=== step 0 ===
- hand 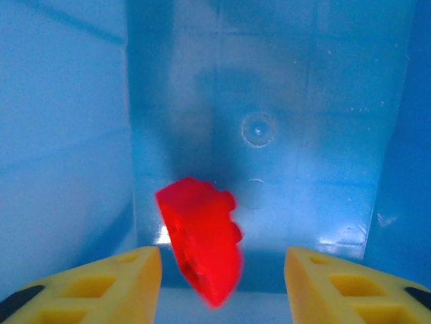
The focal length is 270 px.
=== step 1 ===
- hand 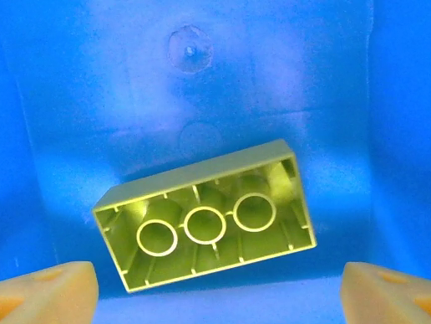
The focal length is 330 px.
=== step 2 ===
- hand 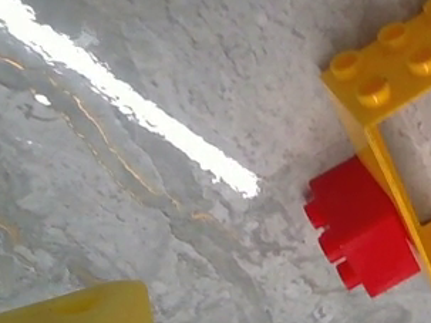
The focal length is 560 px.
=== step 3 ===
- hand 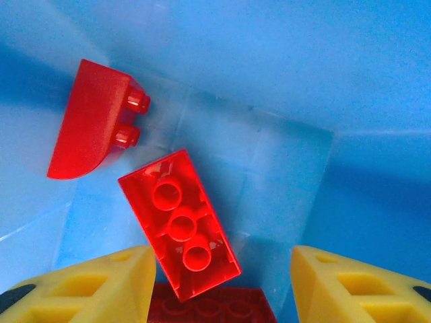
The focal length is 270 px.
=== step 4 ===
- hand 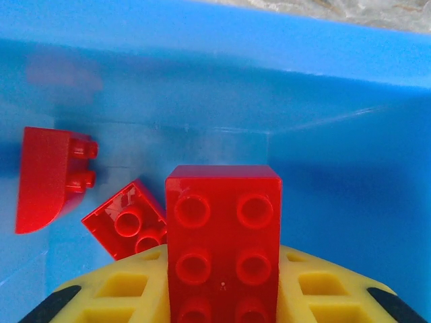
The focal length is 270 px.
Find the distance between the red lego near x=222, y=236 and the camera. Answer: 6.6 centimeters.
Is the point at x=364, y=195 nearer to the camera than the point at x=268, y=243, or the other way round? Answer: The point at x=268, y=243.
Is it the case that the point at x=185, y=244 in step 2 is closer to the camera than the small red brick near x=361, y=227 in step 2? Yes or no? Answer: No.
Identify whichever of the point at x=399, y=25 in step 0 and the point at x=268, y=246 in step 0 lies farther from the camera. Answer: The point at x=268, y=246 in step 0.
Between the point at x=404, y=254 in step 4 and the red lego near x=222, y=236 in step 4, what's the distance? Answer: 5.4 centimeters.
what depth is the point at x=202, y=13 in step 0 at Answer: 11.8 centimeters.
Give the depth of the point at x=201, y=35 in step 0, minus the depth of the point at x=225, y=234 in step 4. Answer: 5.5 centimeters.
